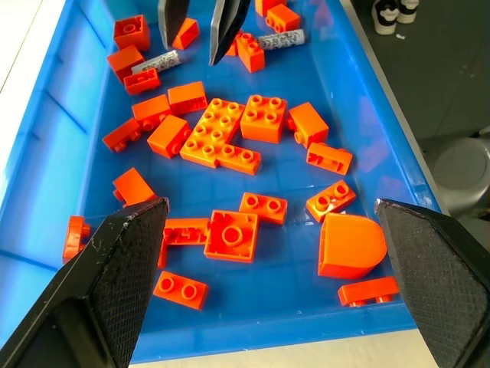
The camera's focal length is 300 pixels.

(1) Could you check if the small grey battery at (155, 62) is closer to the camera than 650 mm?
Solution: Yes
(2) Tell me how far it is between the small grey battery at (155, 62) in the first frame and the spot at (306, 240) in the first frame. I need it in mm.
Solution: 207 mm
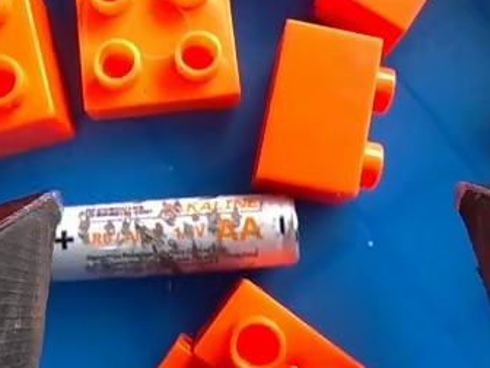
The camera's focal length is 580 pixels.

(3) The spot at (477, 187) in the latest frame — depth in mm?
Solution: 97 mm
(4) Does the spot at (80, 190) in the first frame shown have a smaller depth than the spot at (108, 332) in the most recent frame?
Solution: No
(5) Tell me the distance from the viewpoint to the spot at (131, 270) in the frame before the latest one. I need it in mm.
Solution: 70 mm
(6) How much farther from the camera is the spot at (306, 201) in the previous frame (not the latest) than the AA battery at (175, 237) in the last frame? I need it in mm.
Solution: 100 mm
